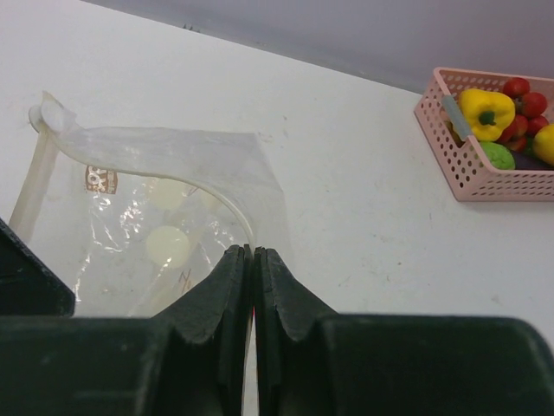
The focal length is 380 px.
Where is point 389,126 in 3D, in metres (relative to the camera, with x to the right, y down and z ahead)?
(0.184, -0.133, 0.627)

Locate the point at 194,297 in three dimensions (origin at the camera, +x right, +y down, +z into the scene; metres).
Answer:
(-0.020, 0.022, 0.090)

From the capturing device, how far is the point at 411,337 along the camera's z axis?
0.109 feet

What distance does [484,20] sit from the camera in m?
0.621

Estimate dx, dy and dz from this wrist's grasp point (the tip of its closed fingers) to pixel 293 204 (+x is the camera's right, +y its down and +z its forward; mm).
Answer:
(32, -23, 345)

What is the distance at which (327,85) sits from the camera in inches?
25.61

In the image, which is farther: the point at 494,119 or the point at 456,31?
the point at 456,31

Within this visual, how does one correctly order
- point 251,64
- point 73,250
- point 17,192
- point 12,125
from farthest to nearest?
point 251,64 > point 12,125 > point 17,192 > point 73,250

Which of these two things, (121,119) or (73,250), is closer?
(73,250)

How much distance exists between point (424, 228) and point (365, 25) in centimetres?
37.0

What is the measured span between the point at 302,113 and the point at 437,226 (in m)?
0.261

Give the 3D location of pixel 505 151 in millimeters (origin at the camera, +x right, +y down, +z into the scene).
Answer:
(317, -79, 534)

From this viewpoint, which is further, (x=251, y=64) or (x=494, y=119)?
(x=251, y=64)

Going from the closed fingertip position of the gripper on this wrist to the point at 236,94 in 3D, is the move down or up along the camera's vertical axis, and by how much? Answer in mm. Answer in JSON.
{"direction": "up", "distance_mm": 196}

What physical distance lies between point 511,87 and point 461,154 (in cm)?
16.8

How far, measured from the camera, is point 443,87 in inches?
22.56

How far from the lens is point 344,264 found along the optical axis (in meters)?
0.462

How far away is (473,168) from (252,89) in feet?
1.132

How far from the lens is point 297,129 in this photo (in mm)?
573

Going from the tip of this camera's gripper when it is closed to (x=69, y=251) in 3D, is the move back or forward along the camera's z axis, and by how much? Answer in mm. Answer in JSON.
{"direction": "forward", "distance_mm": 194}

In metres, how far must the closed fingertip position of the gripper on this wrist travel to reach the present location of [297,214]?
0.339

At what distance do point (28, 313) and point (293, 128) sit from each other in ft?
1.525

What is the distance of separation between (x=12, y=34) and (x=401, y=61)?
0.648 m

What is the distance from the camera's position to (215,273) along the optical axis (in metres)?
0.108

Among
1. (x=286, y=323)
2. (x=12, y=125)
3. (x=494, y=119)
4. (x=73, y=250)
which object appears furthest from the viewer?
(x=494, y=119)

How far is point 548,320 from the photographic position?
19.27 inches

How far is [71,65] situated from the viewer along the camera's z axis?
1.756 feet
